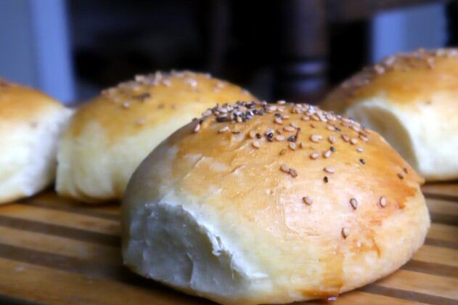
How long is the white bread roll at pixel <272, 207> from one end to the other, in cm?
8.8 cm
